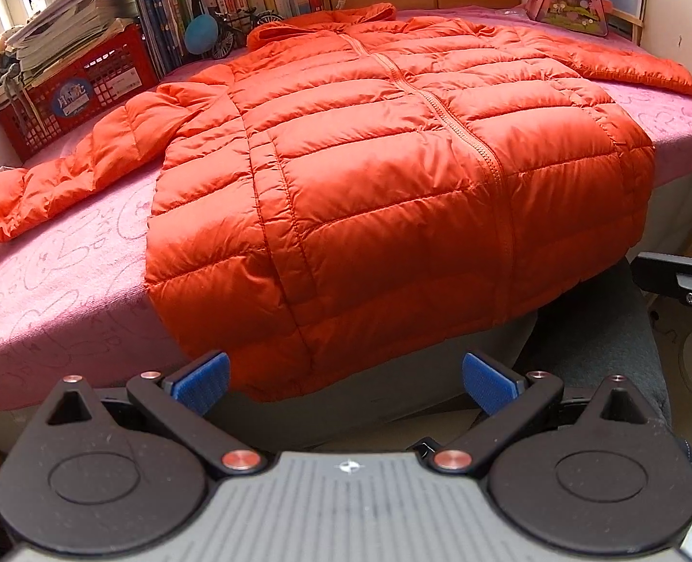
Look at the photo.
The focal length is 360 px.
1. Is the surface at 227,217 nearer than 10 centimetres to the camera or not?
no
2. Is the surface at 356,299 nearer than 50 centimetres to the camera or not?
yes
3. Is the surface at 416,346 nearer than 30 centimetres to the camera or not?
yes
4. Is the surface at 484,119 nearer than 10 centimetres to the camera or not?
no
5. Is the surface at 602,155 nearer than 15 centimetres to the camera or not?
no
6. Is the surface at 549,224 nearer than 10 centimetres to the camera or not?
no
